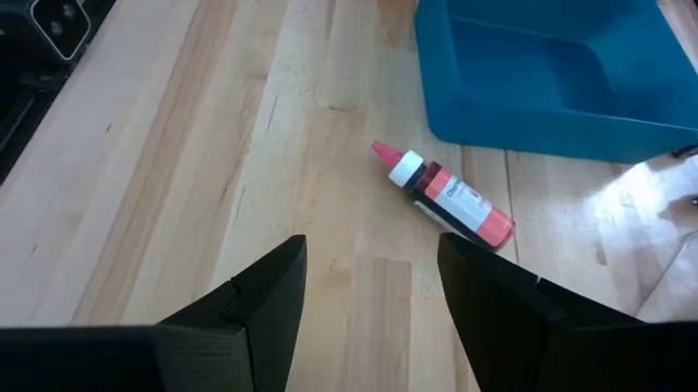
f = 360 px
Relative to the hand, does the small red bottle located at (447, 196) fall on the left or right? Right.
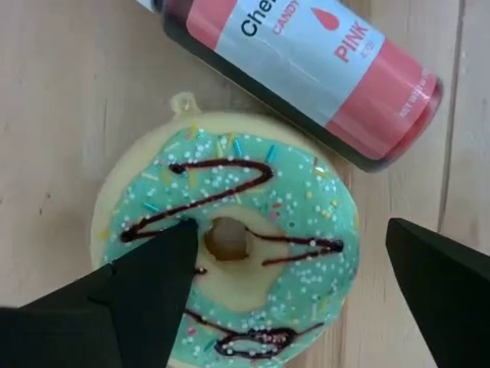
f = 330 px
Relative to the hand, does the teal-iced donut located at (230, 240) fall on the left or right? Left.
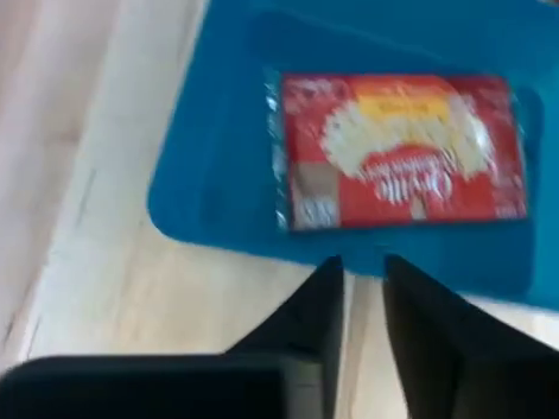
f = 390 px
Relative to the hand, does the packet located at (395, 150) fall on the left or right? Right.
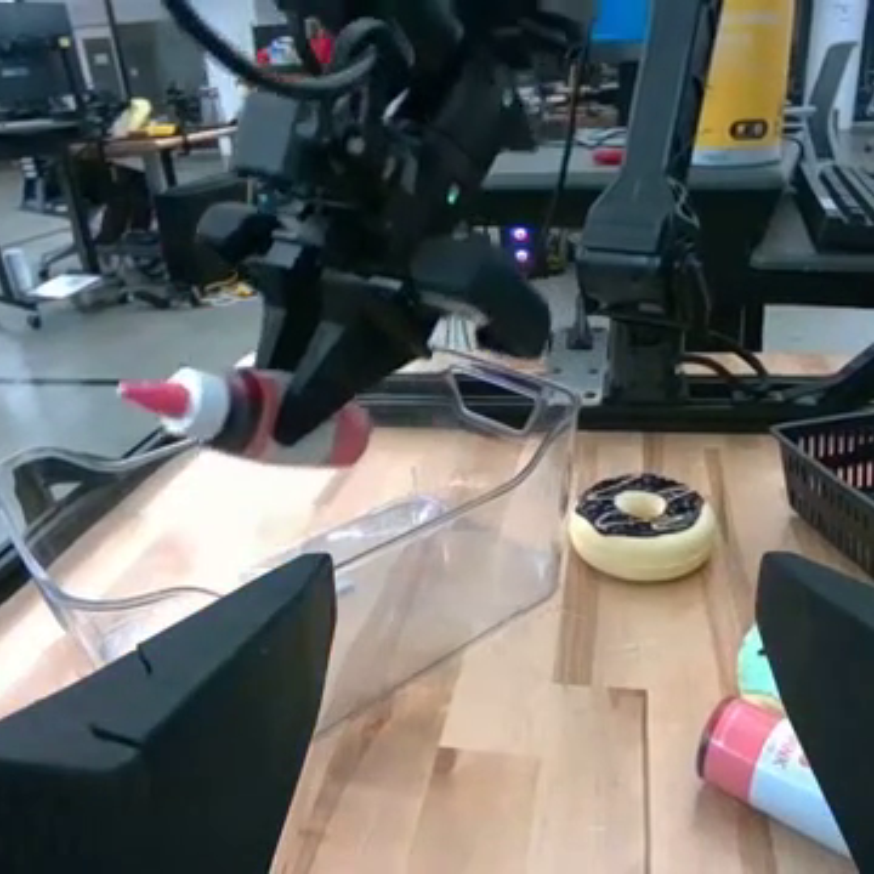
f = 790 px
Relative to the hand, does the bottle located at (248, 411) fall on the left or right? Left.
